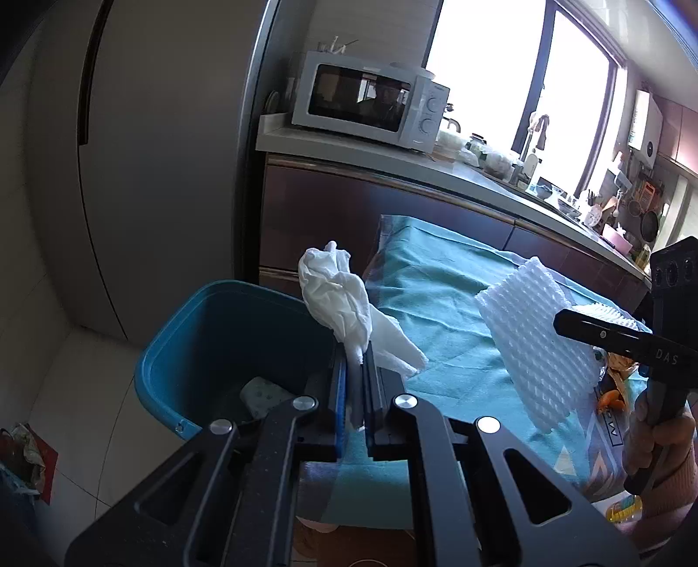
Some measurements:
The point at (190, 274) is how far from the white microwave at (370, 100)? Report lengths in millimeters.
roughly 693 mm
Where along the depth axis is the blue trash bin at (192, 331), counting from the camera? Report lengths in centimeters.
roughly 27.0 cm
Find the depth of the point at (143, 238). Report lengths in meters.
roughly 0.524 m
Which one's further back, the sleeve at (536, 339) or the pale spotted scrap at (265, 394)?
the pale spotted scrap
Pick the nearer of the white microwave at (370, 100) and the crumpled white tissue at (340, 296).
the crumpled white tissue
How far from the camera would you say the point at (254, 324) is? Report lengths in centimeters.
roughly 31.7 cm
